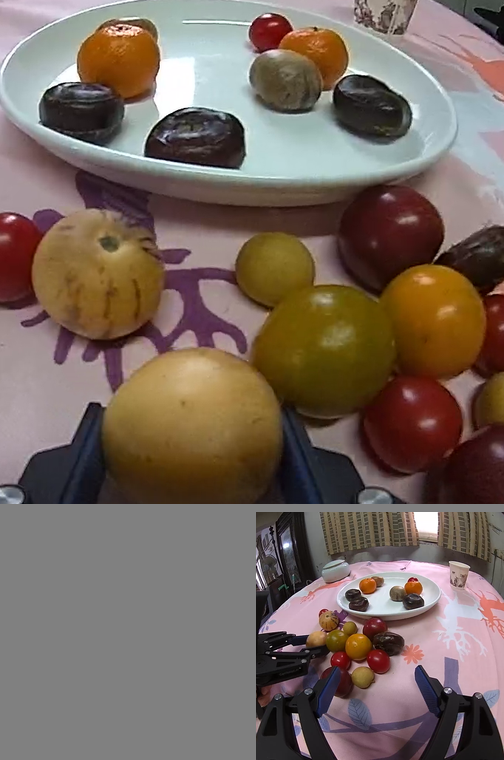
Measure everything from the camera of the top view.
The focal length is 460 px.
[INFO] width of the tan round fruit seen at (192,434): 1.7 in
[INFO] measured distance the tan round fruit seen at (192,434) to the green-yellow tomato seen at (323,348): 1.7 in
